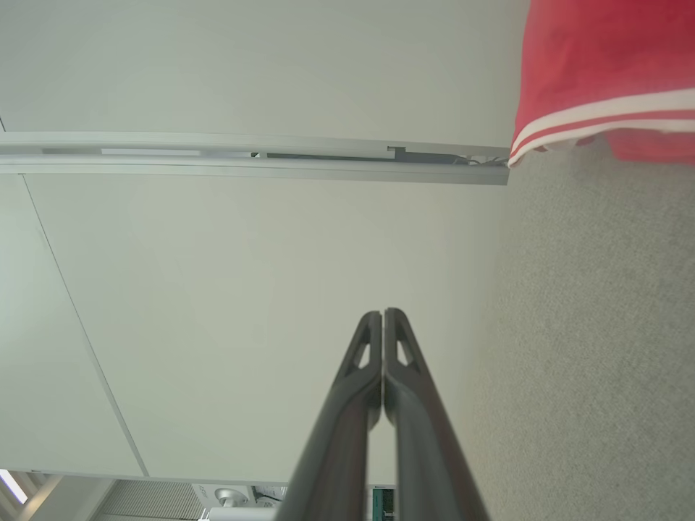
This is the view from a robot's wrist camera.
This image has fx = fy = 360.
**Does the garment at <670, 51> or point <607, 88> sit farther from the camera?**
point <607, 88>

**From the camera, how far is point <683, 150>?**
about 13.0 centimetres

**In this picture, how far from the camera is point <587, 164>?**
about 22.2 centimetres

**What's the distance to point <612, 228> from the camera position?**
about 19.3 centimetres

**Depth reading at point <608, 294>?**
about 19.3 centimetres

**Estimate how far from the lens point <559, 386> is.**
about 24.4 centimetres

